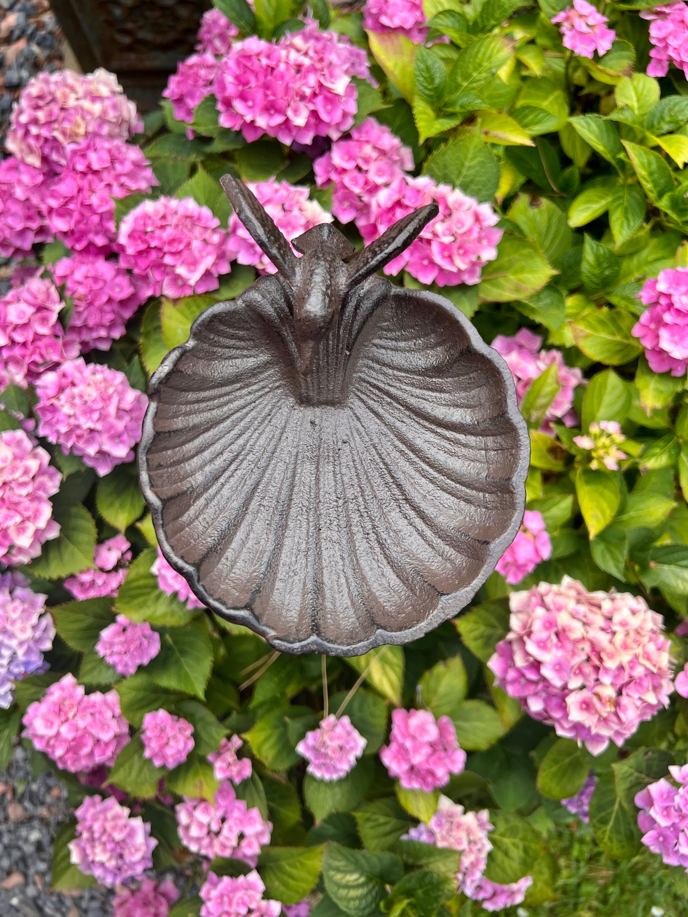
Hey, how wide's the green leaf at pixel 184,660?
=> 59 millimeters
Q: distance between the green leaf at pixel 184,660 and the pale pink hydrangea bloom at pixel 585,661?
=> 332 millimeters
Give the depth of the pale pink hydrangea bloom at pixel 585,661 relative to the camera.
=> 669 millimeters
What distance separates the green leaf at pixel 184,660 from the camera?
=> 759 millimeters
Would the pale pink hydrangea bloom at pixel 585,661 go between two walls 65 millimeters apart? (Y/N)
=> N
